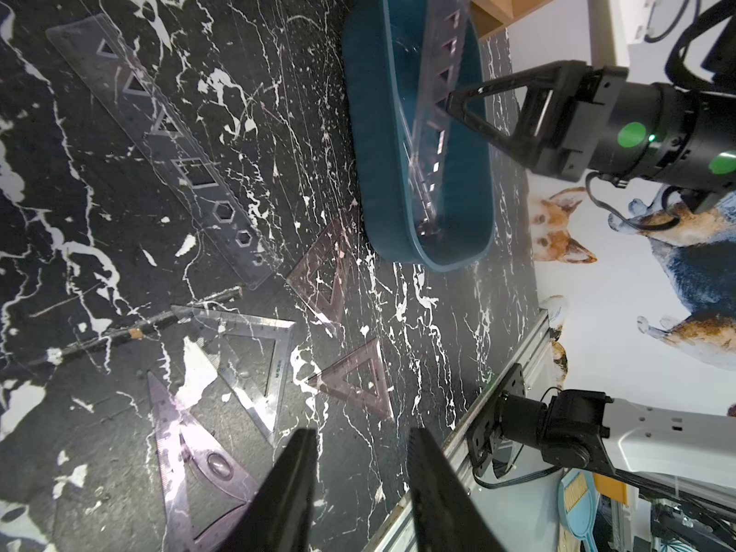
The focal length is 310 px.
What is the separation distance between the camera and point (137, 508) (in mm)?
171

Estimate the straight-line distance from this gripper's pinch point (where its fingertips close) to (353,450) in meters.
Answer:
0.213

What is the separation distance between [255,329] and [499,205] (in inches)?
17.92

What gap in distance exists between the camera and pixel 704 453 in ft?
1.080

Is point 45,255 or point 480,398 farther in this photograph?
point 480,398

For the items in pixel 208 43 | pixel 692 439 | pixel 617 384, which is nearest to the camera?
pixel 208 43

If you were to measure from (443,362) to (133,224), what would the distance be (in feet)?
1.129

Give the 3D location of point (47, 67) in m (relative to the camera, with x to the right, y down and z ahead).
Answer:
(-0.154, -0.094, 0.145)

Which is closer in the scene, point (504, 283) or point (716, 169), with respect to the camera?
point (716, 169)

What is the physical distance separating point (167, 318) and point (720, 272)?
0.764 metres

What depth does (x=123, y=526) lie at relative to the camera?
0.166m

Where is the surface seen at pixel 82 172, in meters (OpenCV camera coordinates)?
(-0.145, -0.049, 0.154)

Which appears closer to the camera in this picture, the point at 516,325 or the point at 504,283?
the point at 504,283

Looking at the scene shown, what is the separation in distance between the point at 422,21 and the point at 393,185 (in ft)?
0.613

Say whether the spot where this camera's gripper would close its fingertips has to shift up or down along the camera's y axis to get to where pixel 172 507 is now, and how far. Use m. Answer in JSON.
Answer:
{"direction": "down", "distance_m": 0.079}

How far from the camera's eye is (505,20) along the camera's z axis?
0.377 meters

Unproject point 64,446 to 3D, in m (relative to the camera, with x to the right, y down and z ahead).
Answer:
(-0.148, 0.078, 0.150)

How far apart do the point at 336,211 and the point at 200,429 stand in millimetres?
180

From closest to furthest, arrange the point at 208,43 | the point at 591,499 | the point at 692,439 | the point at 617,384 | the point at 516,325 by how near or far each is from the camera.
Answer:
the point at 208,43 → the point at 692,439 → the point at 516,325 → the point at 617,384 → the point at 591,499

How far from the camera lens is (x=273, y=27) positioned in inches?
8.99

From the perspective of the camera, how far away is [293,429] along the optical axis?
240 millimetres

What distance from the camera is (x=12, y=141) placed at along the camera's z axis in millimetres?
137

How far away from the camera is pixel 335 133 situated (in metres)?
0.271

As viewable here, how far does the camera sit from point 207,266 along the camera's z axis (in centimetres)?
19.6

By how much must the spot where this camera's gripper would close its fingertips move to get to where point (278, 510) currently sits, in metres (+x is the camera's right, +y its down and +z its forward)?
(-0.017, -0.004, -0.033)

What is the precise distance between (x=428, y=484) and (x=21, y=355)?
0.186 meters

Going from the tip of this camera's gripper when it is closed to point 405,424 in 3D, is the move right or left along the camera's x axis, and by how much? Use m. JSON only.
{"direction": "right", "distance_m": 0.042}
